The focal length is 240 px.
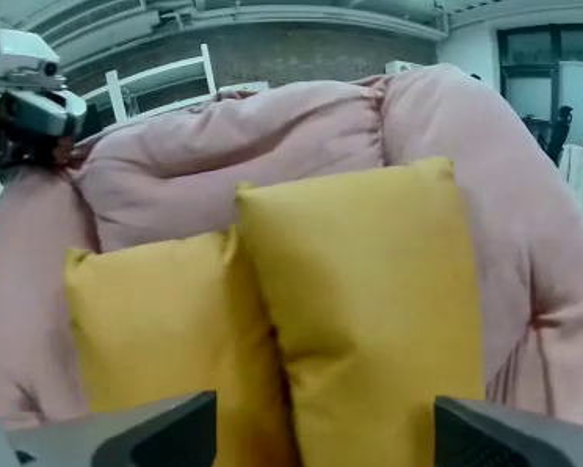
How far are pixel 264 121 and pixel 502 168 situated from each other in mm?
227

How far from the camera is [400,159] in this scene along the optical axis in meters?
0.244

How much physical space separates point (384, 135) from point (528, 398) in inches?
11.88

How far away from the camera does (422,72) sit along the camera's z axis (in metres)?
0.244

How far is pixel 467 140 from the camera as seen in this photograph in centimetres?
19.2

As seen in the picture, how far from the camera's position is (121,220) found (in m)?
0.234

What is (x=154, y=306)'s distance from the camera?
0.145 metres

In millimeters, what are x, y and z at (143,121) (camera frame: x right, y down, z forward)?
(-172, -136, 256)

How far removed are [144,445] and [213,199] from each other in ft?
0.703

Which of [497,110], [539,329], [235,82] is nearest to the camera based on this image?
[539,329]

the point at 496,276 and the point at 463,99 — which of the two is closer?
the point at 496,276

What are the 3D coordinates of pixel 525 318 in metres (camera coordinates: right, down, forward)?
(0.201, 0.064, 0.136)

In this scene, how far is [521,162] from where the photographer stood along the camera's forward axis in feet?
0.513

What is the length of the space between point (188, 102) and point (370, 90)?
2.625m

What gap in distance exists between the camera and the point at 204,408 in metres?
0.066

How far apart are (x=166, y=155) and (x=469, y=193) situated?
0.293 meters

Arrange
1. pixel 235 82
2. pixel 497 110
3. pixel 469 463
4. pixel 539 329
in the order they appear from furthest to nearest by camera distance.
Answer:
pixel 235 82 > pixel 497 110 > pixel 539 329 > pixel 469 463

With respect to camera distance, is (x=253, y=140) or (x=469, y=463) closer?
(x=469, y=463)

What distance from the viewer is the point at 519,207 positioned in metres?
0.149

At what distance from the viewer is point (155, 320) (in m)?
0.139

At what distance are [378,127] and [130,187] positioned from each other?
0.915 feet

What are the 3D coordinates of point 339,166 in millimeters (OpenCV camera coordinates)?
(48, -69, 242)

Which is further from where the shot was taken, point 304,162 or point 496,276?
point 304,162
